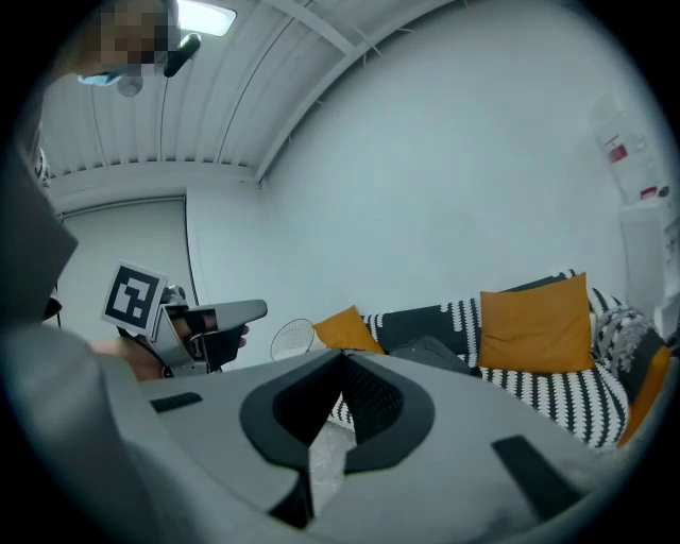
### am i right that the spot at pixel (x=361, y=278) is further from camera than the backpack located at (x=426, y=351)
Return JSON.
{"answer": true}

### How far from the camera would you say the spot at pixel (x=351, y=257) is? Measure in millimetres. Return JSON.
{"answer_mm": 1281}

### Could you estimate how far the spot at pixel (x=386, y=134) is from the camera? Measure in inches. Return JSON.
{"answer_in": 35.7}

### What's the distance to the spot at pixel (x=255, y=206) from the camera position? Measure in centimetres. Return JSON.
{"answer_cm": 194.3}

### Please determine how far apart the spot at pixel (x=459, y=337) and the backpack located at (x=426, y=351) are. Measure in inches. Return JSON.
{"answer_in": 8.9}

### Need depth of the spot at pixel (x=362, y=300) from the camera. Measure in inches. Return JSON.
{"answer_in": 49.9}

